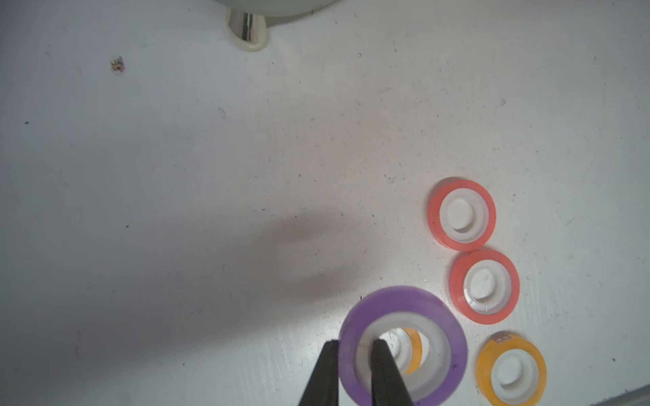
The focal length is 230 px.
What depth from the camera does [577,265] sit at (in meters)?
0.191

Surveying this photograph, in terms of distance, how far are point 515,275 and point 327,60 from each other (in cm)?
21.6

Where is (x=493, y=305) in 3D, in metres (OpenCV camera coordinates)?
(0.124, 0.069, 0.181)

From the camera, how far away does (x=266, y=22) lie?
0.171 metres

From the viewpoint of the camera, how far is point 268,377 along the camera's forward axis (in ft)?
0.549

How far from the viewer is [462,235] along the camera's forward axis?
18.0 cm

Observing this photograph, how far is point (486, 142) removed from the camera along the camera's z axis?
18.8cm

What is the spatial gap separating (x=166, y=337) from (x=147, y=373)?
0.026 m

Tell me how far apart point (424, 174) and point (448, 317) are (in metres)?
0.111

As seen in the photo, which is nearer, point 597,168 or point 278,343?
point 278,343

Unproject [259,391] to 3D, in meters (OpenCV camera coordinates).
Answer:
(-0.058, 0.123, 0.167)

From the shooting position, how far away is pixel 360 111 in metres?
0.178

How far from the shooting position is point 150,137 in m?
0.161

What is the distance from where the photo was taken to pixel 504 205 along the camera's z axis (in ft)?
0.614

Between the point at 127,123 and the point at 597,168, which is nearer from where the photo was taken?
the point at 127,123

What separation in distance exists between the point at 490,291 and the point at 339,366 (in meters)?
0.151

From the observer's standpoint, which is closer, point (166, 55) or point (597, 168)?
point (166, 55)
